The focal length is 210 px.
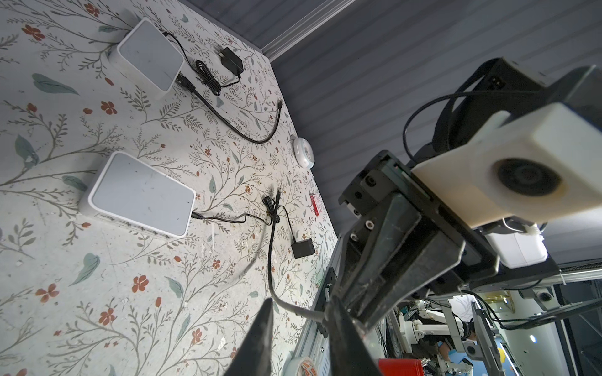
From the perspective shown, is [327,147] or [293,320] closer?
[293,320]

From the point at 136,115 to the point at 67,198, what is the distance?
0.427 feet

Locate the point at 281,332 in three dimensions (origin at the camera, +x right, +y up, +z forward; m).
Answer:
(-0.038, -0.258, 0.403)

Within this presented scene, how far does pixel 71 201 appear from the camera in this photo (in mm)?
204

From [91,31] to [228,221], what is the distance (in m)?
0.289

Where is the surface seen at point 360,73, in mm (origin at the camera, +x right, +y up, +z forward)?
(204, 369, 724)

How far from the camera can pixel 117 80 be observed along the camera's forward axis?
27.7 cm

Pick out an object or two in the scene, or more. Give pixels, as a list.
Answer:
- black cable [270,260]

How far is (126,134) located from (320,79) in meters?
0.663

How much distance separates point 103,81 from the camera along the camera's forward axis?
262 millimetres

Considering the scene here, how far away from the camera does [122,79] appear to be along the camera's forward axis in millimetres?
283

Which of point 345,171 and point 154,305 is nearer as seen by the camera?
point 154,305

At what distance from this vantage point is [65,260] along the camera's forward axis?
0.621ft

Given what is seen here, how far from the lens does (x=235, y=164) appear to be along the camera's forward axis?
0.437m

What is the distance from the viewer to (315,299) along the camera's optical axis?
0.556 metres

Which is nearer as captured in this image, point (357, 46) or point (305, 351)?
point (305, 351)

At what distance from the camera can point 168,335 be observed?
24.1cm

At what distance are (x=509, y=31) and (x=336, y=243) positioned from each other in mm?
783
